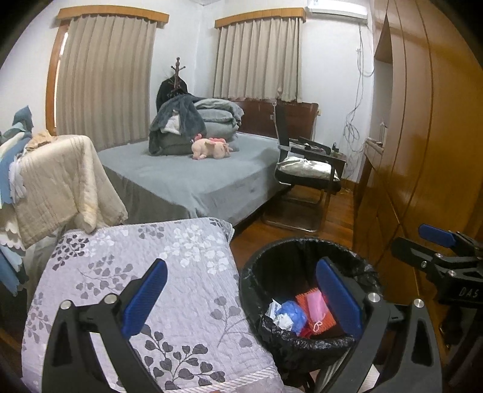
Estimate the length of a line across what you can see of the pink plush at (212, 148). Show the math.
True size ≈ 29.9 cm
Edges: (191, 149), (230, 148)
Size in the image = √((230 - 191)² + (149 - 148)²) = 39 px
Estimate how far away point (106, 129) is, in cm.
184.3
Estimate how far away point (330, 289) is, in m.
0.090
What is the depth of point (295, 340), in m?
0.235
